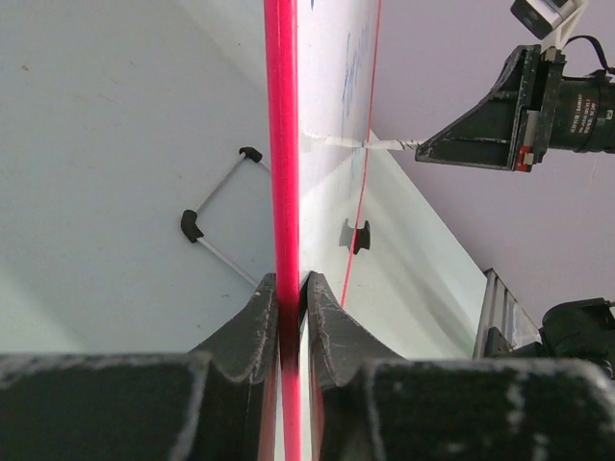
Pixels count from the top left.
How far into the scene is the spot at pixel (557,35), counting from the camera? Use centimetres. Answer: 33.2 centimetres.
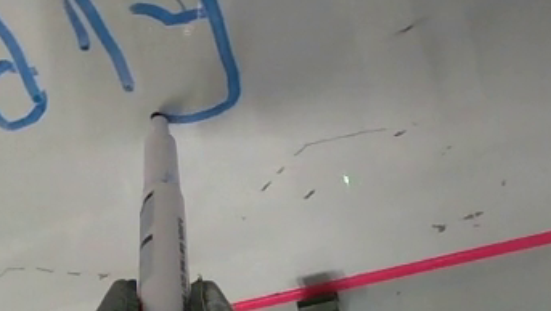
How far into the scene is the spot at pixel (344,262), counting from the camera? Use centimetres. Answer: 23.6 centimetres.
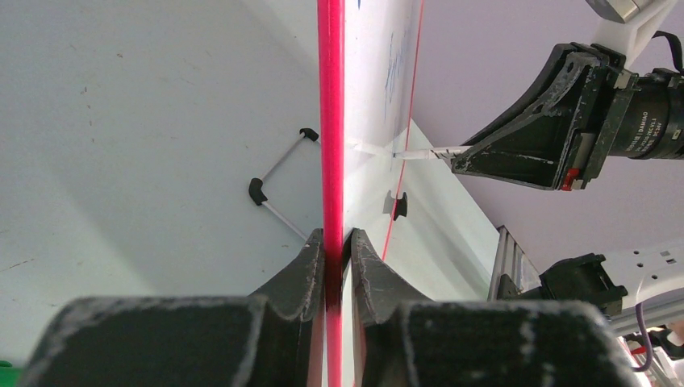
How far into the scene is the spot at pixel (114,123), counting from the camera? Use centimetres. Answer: 25.5 centimetres.
